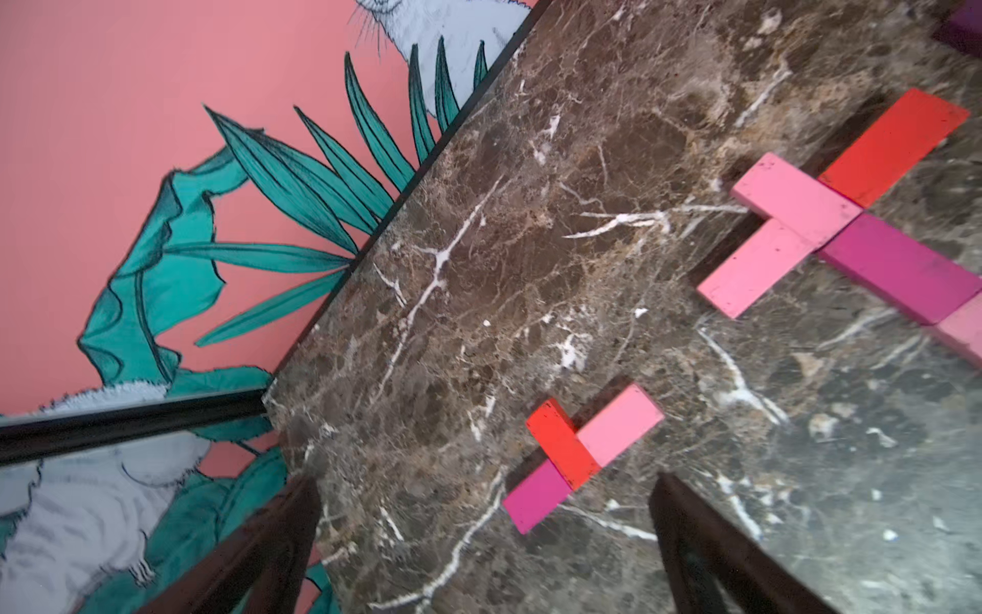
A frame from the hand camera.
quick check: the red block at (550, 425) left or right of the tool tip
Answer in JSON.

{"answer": "right"}

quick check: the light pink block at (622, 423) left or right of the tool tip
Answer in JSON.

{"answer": "right"}

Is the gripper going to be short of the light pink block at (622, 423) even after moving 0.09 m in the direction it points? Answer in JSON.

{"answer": true}

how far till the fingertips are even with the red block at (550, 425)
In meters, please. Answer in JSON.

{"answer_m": 0.147}

